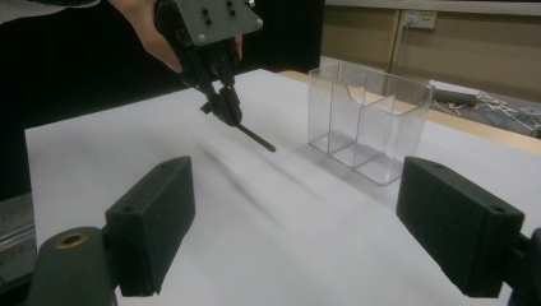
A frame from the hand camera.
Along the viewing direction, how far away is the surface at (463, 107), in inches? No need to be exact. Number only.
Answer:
77
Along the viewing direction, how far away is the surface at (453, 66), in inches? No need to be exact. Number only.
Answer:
56
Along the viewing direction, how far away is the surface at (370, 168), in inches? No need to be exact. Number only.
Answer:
12
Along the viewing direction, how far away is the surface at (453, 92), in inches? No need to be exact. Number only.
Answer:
78
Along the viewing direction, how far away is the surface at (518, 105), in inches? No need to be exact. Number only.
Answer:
74
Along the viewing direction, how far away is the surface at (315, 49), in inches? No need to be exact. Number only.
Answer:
52
